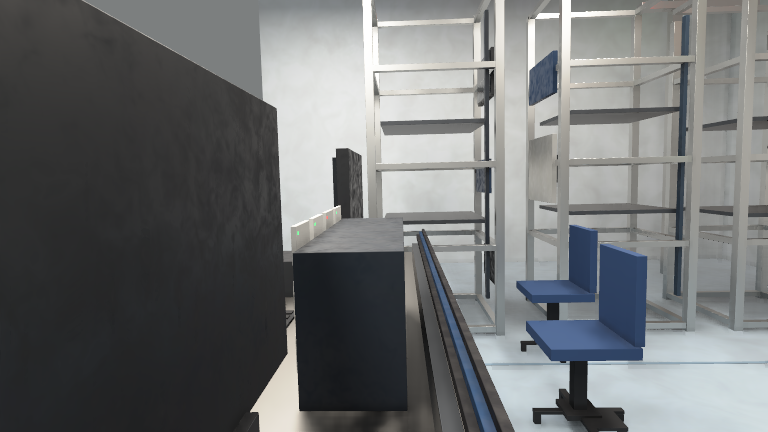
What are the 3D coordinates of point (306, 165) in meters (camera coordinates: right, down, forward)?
(-1.211, -0.789, 6.906)

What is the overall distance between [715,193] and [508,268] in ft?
11.18

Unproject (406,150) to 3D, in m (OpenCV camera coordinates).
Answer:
(0.348, -1.012, 6.825)

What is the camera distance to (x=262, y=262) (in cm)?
77.6

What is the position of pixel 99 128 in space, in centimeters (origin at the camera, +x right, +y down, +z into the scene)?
(-23.4, -7.2, 36.3)

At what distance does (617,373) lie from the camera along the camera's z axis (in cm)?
298.7

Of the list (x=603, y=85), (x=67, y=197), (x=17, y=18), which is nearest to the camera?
(x=17, y=18)

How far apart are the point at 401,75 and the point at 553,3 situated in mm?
2472

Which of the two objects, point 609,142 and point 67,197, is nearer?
point 67,197

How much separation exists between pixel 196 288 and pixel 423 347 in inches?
43.02

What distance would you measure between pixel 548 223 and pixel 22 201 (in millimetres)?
7115

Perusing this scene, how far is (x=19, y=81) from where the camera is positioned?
0.29 meters

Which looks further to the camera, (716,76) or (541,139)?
(716,76)

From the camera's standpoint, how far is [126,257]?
15.55 inches

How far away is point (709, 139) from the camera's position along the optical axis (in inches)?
261.19

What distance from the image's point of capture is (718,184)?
263.21 inches

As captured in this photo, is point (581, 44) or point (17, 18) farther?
point (581, 44)

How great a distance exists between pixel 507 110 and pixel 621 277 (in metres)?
4.88

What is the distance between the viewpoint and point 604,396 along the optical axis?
8.807 feet

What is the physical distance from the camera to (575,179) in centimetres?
676.2

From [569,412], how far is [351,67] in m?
5.71

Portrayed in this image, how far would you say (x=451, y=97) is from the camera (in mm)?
6730

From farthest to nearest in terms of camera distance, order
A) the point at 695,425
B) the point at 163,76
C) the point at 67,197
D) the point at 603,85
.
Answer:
the point at 603,85 > the point at 695,425 > the point at 163,76 > the point at 67,197
